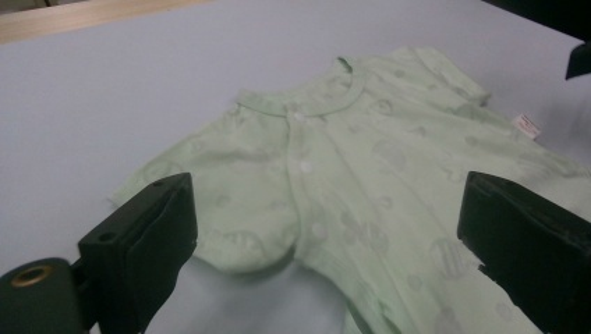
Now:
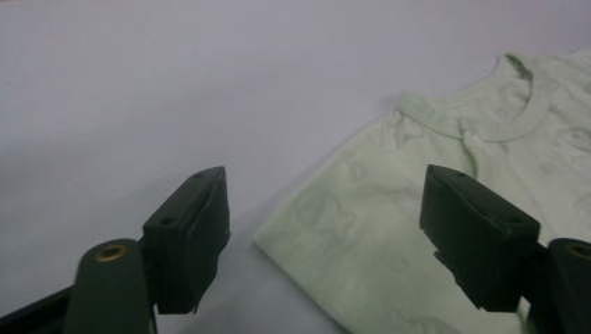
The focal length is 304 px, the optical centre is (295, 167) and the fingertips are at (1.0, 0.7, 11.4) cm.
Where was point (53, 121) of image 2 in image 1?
out of view
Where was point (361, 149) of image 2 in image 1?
[206, 132]
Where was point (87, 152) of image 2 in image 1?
out of view
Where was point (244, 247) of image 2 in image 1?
[99, 202]
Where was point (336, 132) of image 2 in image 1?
[185, 123]
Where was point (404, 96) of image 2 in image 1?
[241, 92]
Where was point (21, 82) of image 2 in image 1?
out of view
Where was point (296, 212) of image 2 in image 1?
[144, 177]
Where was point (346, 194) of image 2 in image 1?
[187, 162]
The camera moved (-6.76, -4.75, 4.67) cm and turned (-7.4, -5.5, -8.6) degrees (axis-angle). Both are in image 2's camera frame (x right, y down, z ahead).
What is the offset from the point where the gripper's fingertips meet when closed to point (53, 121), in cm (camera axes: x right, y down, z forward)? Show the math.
In image 1: out of view, so can't triangulate
Estimated depth ≈ 13.4 cm
Right of the camera = (x - centre x) × depth / focal length = (53 - 295) × 13.4 / 304 = -10.7 cm
Down from the camera = (y - centre y) × depth / focal length = (121 - 167) × 13.4 / 304 = -2.0 cm
From the fingertips = (right, down, depth) - fingertips = (-10.7, -2.0, 13.4) - (1.0, 0.7, 11.4) = (-11.7, -2.7, 2.0) cm
Would the fingertips close on that exact spot? no
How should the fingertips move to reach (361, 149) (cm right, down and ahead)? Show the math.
In image 1: (206, 132)
Lens distortion: small
Without the rotation = (206, 132) rotated by (7.4, 5.5, 8.6) degrees = (244, 82)
Shift in x = 244 - 361 = -117 px
Pixels from centre = 244 - 295 = -51 px
Depth = (focal length × move right - pixels from centre × move ahead) / shift = (304 × (-6.76) - (-51) × 4.67) / (-117) = (-2055.04 - (-238.17)) / (-117) = -1816.87 / (-117) = 15.5 cm
Right of the camera = (x - centre x) × depth / focal length = (361 - 295) × 15.5 / 304 = 3.4 cm
Down from the camera = (y - centre y) × depth / focal length = (149 - 167) × 15.5 / 304 = -0.9 cm
From the fingertips = (right, down, depth) - fingertips = (3.4, -0.9, 15.5) - (1.0, 0.7, 11.4) = (2.4, -1.6, 4.1) cm
Would the fingertips close on that exact spot? no
